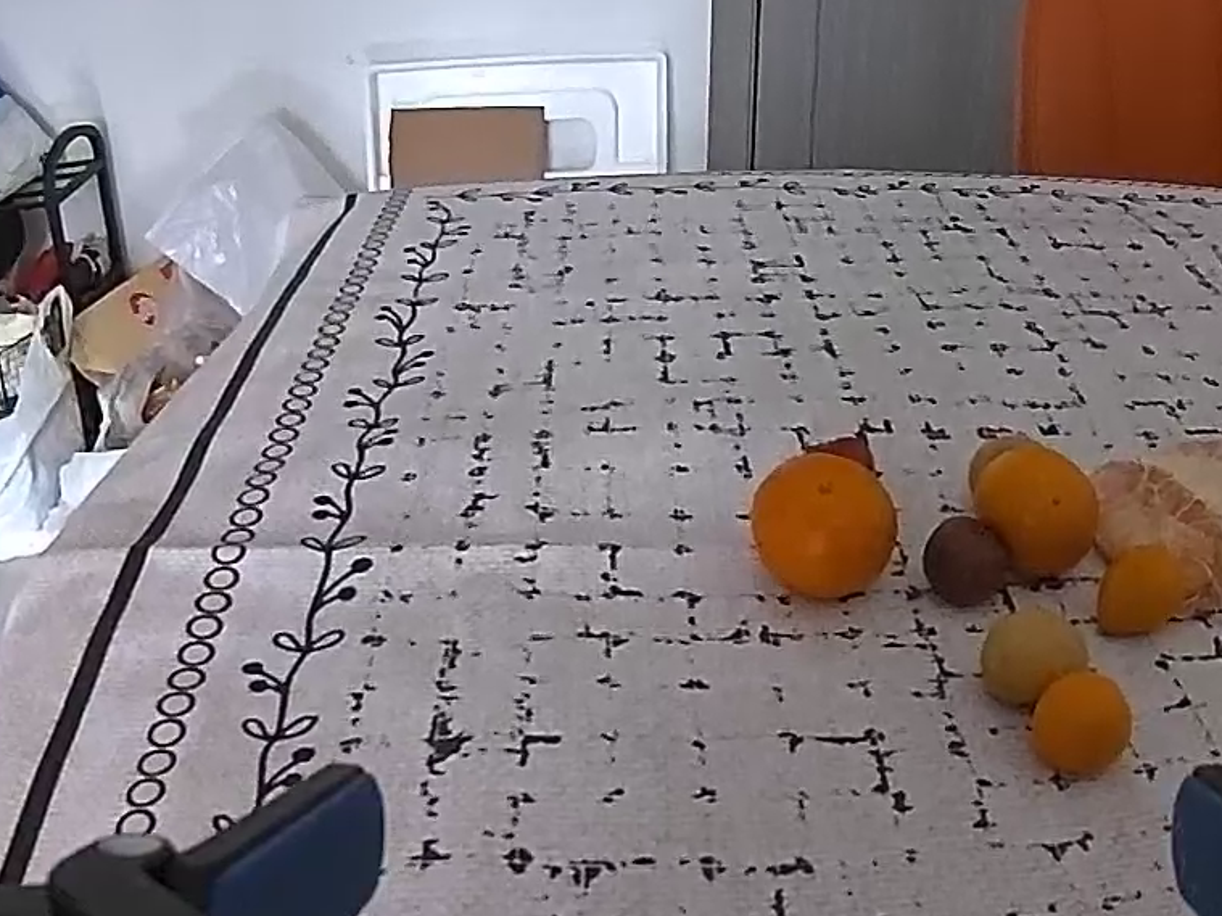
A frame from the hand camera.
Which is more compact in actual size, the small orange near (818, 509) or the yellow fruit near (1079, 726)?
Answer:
the yellow fruit
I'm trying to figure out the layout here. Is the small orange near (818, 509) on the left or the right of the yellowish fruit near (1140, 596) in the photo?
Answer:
left
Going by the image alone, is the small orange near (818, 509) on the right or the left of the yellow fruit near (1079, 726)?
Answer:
left
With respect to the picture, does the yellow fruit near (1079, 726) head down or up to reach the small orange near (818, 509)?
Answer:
up
